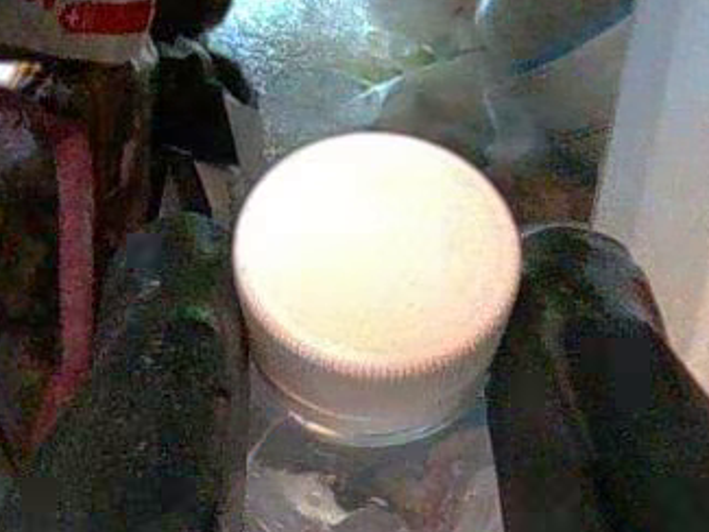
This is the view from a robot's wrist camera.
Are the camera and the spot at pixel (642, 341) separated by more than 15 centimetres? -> No
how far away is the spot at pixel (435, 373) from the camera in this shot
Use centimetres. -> I'd estimate 8.2 centimetres.
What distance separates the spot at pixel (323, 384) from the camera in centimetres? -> Its depth is about 8.5 centimetres.
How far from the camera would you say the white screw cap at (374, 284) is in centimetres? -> I'd say 8.4 centimetres.
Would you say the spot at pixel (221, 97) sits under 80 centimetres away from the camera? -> Yes
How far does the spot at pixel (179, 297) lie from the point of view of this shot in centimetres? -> About 7.9 centimetres.
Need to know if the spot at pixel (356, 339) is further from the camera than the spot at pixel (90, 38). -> No
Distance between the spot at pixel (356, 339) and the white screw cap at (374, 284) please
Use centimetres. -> They're about 0.6 centimetres apart.
